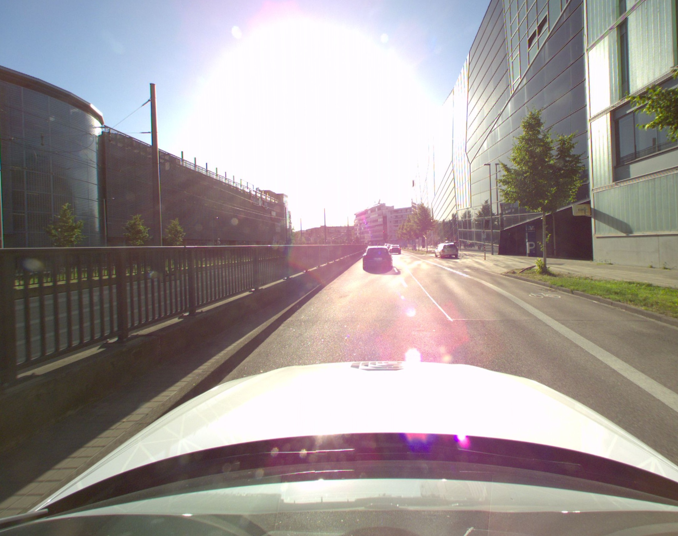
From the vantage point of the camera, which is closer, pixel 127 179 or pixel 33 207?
pixel 33 207

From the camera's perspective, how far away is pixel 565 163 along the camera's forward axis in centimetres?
1122

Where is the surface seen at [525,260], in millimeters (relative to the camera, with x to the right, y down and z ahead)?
(11902, -446, 18813)

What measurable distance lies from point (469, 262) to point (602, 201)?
28.0 feet

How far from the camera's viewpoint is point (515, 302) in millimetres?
7507

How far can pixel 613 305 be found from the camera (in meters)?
6.72

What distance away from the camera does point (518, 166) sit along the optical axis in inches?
494

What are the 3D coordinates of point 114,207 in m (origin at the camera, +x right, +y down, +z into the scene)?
(-40.45, -11.14, 61.42)

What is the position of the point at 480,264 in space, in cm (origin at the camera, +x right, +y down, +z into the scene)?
(916, -24, 1945)

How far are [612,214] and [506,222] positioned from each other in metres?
12.3

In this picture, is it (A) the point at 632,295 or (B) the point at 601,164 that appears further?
(B) the point at 601,164

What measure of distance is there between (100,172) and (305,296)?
6464cm

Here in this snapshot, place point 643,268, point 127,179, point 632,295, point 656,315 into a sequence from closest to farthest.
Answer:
point 656,315
point 632,295
point 643,268
point 127,179

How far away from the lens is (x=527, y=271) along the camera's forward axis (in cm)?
1354

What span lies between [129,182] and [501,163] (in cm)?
7024

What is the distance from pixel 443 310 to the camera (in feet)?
22.8

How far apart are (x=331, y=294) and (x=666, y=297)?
8.38 m

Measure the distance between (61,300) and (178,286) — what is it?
5.21ft

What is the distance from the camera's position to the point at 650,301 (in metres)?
6.49

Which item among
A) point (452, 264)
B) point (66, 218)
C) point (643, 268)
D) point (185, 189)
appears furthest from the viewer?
point (185, 189)

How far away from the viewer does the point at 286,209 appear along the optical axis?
66858mm

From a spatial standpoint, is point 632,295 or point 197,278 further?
point 632,295

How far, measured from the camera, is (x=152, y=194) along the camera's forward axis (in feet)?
54.4
